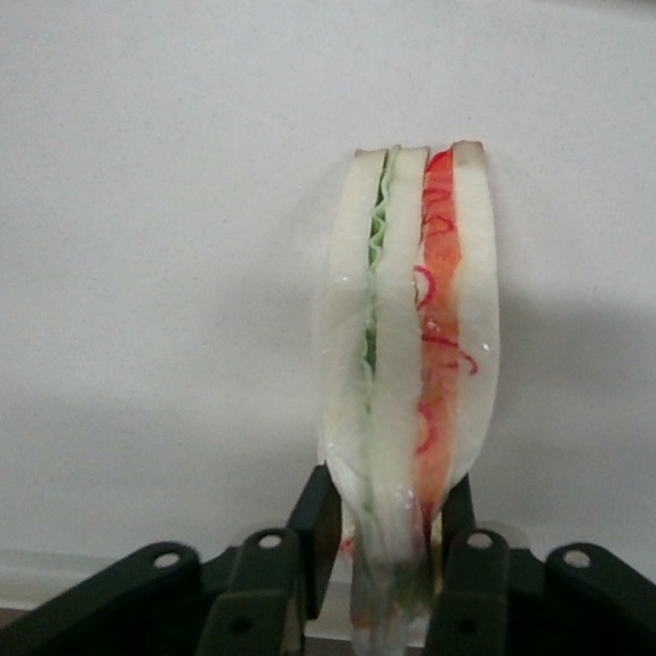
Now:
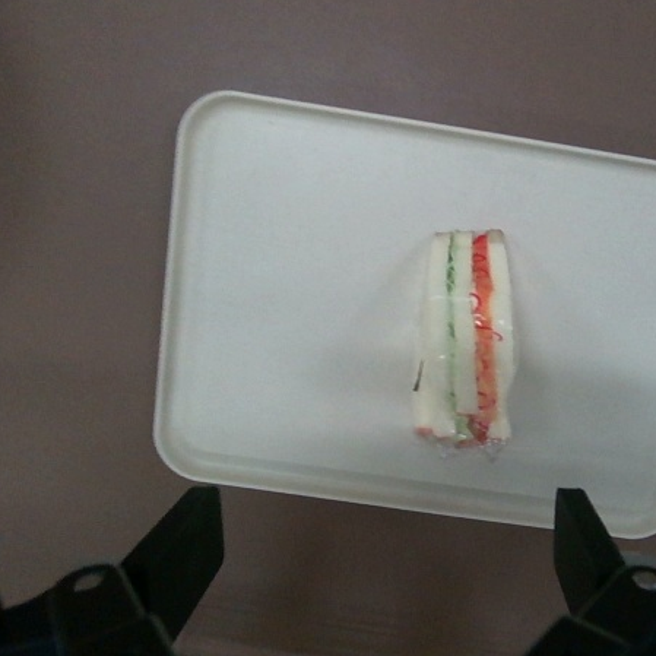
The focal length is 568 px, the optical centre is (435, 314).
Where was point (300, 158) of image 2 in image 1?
[85, 1]
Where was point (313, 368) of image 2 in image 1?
[149, 399]
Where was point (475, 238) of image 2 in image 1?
[430, 159]
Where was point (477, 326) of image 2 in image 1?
[424, 336]
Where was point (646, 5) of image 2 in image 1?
out of view
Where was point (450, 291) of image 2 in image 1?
[375, 264]
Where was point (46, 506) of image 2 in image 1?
out of view
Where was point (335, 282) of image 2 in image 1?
[175, 246]
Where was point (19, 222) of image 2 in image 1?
out of view
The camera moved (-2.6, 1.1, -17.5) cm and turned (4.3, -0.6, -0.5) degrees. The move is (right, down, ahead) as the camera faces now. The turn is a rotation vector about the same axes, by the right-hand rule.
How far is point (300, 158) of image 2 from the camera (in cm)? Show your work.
Same point in image 1: (85, 1)
Lens distortion: small
Without the rotation = (85, 1) rotated by (-4.3, 0.6, 0.5) degrees = (108, 53)
Parallax in x = 108 − 300 = -192 px
Pixels from centre = 108 − 435 = -327 px
Depth = (focal length × move right − pixels from centre × move ahead) ÷ parallax = (568 × (-2.6) − (-327) × (-17.5)) ÷ (-192) = (-1476.8 − 5722.5) ÷ (-192) = -7199.3 ÷ (-192) = 37.5 cm
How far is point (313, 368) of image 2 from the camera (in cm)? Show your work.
Same point in image 1: (149, 399)
Lens distortion: small
Without the rotation = (149, 399) rotated by (-4.3, 0.6, 0.5) degrees = (152, 440)
Parallax in x = 152 − 313 = -161 px
Pixels from centre = 152 − 435 = -283 px
Depth = (focal length × move right − pixels from centre × move ahead) ÷ parallax = (568 × (-2.6) − (-283) × (-17.5)) ÷ (-161) = (-1476.8 − 4952.5) ÷ (-161) = -6429.3 ÷ (-161) = 39.9 cm
